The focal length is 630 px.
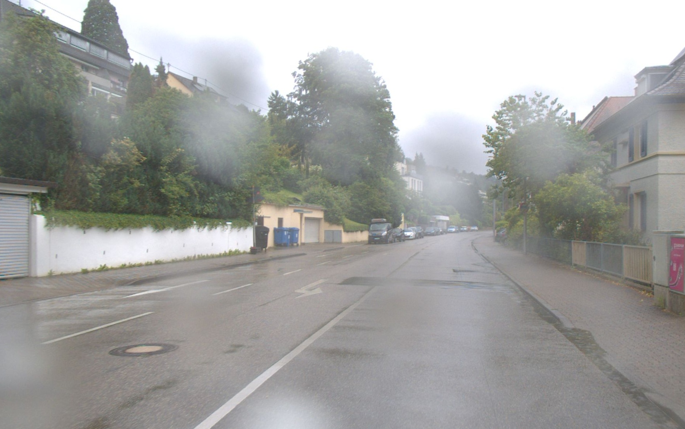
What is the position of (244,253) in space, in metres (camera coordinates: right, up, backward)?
(-5.23, -1.99, -33.59)

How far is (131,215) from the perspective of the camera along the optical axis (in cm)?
2291

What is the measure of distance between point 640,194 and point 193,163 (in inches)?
797

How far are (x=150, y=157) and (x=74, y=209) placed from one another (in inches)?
189

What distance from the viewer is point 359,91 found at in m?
74.9

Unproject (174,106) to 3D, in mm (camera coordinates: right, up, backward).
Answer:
(-9346, 5722, -35180)

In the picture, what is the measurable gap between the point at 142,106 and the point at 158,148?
2041 cm

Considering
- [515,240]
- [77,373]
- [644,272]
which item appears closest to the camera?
[77,373]

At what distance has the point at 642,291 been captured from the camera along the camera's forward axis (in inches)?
565

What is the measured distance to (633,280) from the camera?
1712 centimetres

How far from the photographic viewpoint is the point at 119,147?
21.6m

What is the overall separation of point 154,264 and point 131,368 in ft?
59.4

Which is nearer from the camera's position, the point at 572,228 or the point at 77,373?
the point at 77,373

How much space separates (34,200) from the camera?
17623 mm

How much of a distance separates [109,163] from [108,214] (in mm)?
1669

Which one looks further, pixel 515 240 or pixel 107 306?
pixel 515 240

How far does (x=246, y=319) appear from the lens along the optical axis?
10.00 meters

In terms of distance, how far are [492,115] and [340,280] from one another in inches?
618

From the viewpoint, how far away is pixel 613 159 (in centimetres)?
3309

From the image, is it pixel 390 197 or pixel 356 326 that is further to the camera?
pixel 390 197

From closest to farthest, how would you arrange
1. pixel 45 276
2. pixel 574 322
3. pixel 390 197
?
1. pixel 574 322
2. pixel 45 276
3. pixel 390 197

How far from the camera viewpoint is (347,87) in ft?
246

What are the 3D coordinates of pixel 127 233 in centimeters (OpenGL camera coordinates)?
(-756, -62, -2214)
